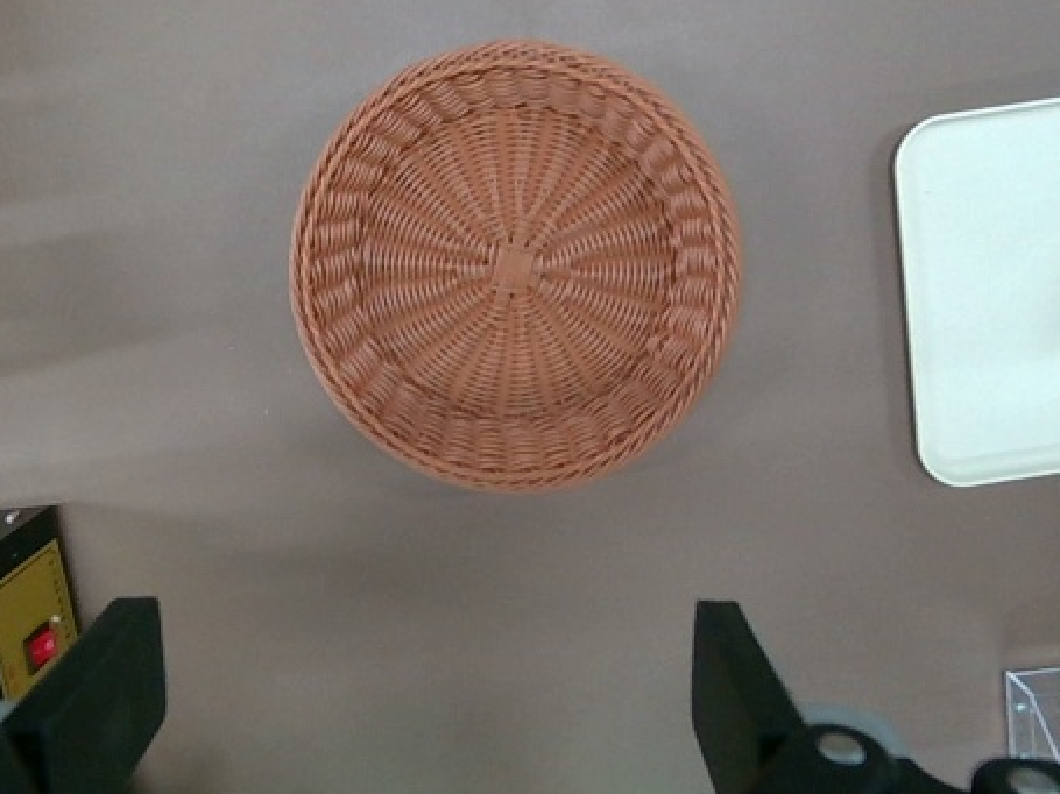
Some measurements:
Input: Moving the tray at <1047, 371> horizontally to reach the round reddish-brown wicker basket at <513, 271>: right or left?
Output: left
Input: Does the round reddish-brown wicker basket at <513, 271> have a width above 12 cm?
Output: yes
